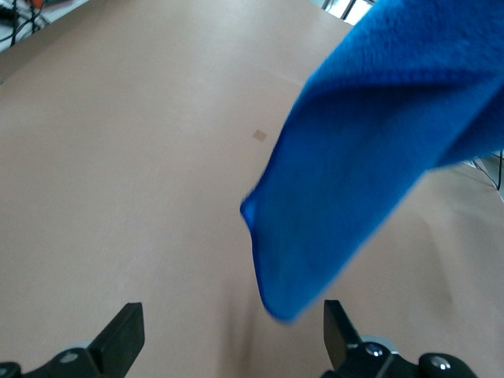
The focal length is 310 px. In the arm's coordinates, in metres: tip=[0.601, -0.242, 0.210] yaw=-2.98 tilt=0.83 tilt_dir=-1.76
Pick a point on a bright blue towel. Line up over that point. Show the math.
Bright blue towel: pixel (405, 101)
Going straight down, the gripper lands at: (174, 372)
Gap right in the image ~ 0.060 m
Gap up in the image ~ 0.081 m
Image right, in the arm's axes = (cos(yaw), sin(yaw)) = (cos(-2.98), sin(-2.98)) = (-0.987, -0.161)
Image up, in the arm's axes = (-sin(yaw), cos(yaw)) = (0.161, -0.987)
Move = gap right * image right + gap up * image up = 0.060 * (-0.987, -0.161) + 0.081 * (0.161, -0.987) = (-0.046, -0.090) m
Goal = tip + move = (0.601, -0.242) + (-0.046, -0.090) = (0.555, -0.332) m
Distance to move = sqrt((-0.046)**2 + (-0.090)**2) = 0.101 m
Lined up already (within 0.02 m)? 0.101 >= 0.02, so no
